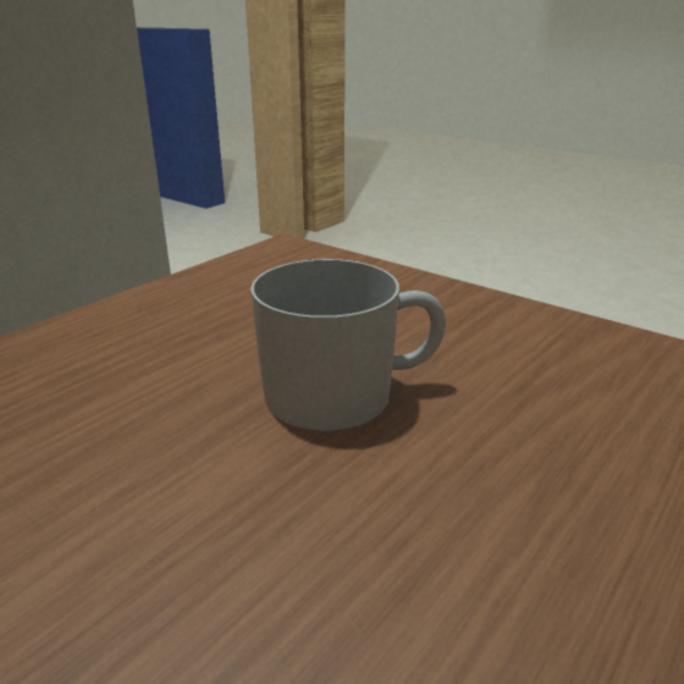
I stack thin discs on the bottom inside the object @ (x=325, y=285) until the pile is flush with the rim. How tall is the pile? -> 7 centimetres
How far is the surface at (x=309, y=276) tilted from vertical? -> 1 deg
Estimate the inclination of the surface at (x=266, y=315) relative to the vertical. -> 1 deg
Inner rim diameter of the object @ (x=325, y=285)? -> 9 centimetres
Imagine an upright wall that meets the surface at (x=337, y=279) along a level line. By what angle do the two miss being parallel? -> 1 deg
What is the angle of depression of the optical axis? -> 28 deg
